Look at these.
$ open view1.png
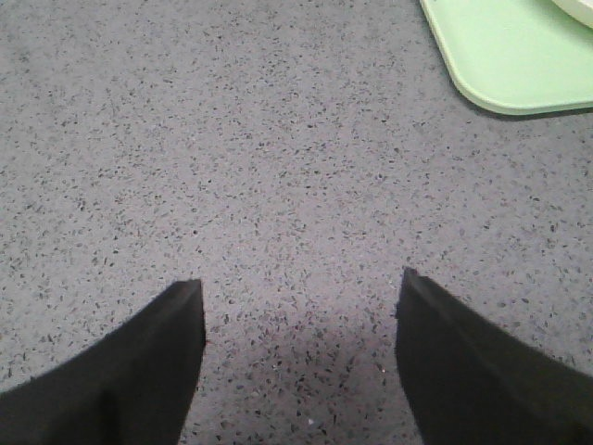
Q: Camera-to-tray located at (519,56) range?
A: From the lens, the tray located at (519,56) is about 300 millimeters away.
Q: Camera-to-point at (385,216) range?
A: The camera is separated from the point at (385,216) by 245 millimeters.
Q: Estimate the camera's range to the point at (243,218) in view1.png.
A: The point at (243,218) in view1.png lies at roughly 246 millimeters from the camera.
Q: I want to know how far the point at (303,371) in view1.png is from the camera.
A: The z-distance from the camera to the point at (303,371) in view1.png is 206 millimeters.
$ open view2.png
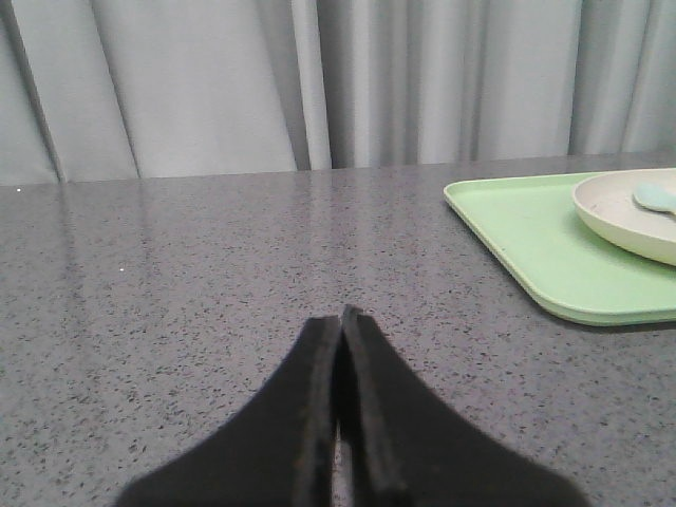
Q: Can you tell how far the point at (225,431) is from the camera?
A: Along the camera's viewing axis, the point at (225,431) is 68 millimeters out.
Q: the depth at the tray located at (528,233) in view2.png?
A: Along the camera's viewing axis, the tray located at (528,233) in view2.png is 423 millimeters out.
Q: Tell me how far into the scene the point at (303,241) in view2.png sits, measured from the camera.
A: The point at (303,241) in view2.png has a depth from the camera of 435 millimeters.
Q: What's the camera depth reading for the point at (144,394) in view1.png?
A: In camera coordinates, the point at (144,394) in view1.png has a depth of 78 millimeters.
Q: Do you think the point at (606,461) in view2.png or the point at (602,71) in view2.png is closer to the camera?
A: In the depth comparison of the point at (606,461) in view2.png and the point at (602,71) in view2.png, the closer one is the point at (606,461) in view2.png.
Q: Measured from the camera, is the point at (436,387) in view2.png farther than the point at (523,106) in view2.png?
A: nope
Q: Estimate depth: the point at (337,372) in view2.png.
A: From where the picture was taken, the point at (337,372) in view2.png is about 96 millimeters away.
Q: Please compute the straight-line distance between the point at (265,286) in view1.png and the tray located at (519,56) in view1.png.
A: Measured in 3D, the distance from the point at (265,286) in view1.png to the tray located at (519,56) in view1.png is 224 millimeters.
